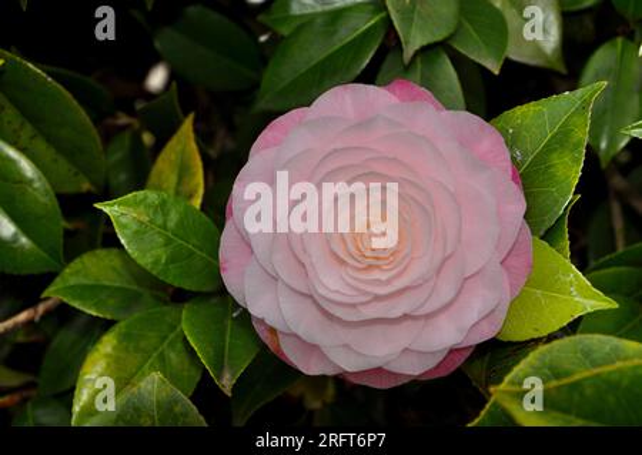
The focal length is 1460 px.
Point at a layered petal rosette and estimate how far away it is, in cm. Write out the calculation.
Pixel: (394, 280)
Endpoints: (294, 365), (471, 114)
Apparent span = sqrt((471 - 294)^2 + (365 - 114)^2) = 307 px
Real span: about 8.7 cm
Depth = focal length * real span / apparent span = 1460 * 8.7 / 307 = 41.4 cm
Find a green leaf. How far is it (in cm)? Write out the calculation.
Pixel: (548, 150)
Endpoints: (535, 234), (559, 94)
Apparent span = sqrt((559 - 535)^2 + (234 - 94)^2) = 142 px
Real span: about 4.3 cm
Depth = focal length * real span / apparent span = 1460 * 4.3 / 142 = 44.2 cm
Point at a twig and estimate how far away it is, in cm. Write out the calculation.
Pixel: (617, 221)
Endpoints: (612, 188), (621, 248)
Apparent span = sqrt((621 - 612)^2 + (248 - 188)^2) = 61 px
Real span: about 2.4 cm
Depth = focal length * real span / apparent span = 1460 * 2.4 / 61 = 57.4 cm
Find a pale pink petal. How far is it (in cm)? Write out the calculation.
Pixel: (462, 310)
Endpoints: (415, 350), (501, 271)
Apparent span = sqrt((501 - 415)^2 + (350 - 271)^2) = 117 px
Real span: about 3.3 cm
Depth = focal length * real span / apparent span = 1460 * 3.3 / 117 = 41.2 cm
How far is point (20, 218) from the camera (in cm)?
48.9
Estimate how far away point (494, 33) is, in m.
0.477
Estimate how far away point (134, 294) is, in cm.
49.0
